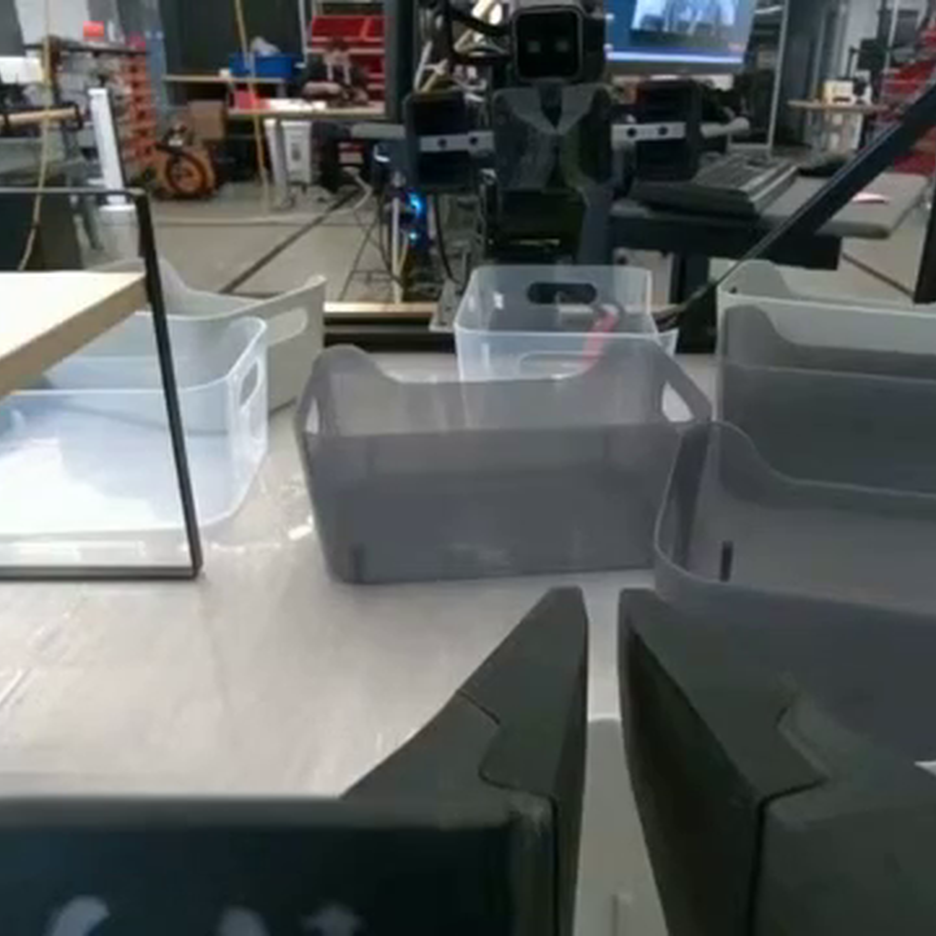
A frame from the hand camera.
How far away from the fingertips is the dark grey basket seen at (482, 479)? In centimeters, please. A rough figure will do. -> 33
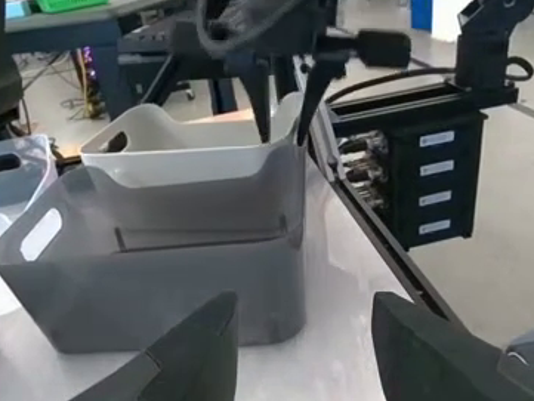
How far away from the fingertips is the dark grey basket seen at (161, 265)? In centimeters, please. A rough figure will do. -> 18
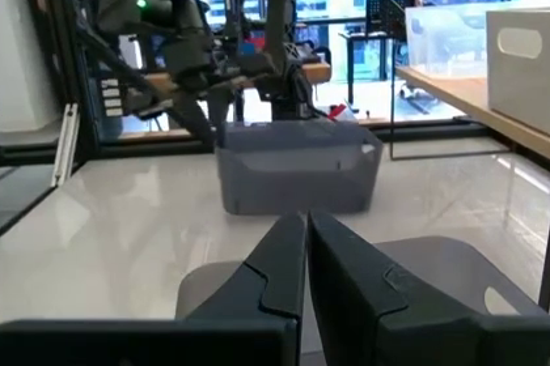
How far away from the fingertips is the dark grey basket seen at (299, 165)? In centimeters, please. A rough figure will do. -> 38
